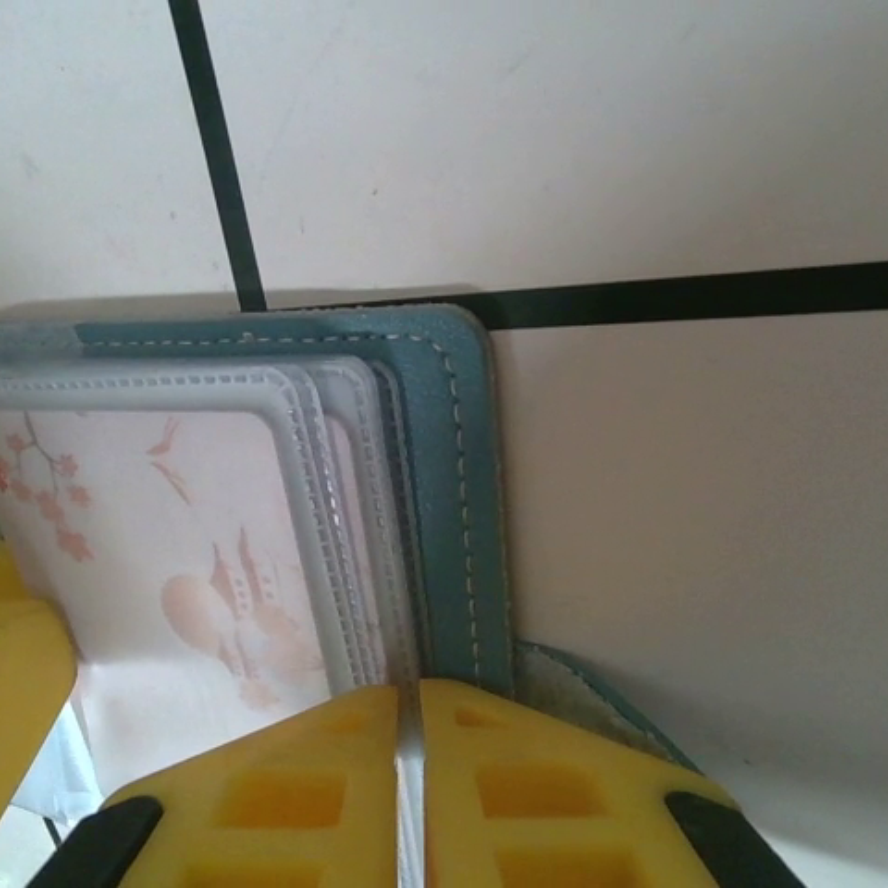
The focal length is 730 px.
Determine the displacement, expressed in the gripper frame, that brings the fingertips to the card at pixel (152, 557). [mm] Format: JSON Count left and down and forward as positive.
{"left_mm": 35, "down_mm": -14, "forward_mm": 16}
